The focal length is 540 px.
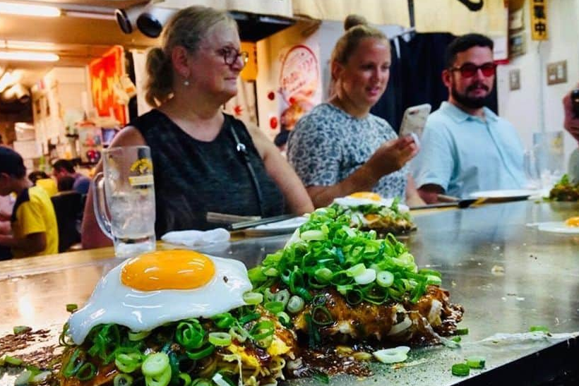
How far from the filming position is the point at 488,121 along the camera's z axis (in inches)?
184

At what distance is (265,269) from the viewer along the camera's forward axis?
1.18 metres

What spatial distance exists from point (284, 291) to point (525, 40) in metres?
5.84

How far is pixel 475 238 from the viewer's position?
2.10 m

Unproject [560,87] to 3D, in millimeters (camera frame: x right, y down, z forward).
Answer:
(2811, -1092, 5797)

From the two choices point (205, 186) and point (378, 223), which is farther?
point (205, 186)

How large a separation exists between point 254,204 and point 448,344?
1977 millimetres

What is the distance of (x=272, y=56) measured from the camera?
24.6 ft

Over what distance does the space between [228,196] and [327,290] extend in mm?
1786

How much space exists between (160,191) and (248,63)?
4.78 m

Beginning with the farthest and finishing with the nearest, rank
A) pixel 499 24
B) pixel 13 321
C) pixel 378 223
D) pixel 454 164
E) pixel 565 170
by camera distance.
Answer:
pixel 499 24
pixel 454 164
pixel 565 170
pixel 378 223
pixel 13 321

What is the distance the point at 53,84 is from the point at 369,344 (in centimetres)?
1003

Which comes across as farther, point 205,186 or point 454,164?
point 454,164

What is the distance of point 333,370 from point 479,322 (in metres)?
0.37

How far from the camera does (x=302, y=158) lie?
11.6 ft

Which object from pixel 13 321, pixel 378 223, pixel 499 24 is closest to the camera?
pixel 13 321

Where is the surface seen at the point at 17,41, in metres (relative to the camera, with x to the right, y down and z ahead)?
(-3.98, -2.22, 7.67)

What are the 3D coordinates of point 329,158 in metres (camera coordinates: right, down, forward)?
(0.25, -0.22, 3.48)

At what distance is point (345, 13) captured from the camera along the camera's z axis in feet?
14.0

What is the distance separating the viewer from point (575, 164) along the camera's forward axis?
2.94 metres

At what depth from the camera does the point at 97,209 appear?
2.24 meters

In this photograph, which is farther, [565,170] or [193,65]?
[565,170]

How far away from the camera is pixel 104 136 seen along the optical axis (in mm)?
9918
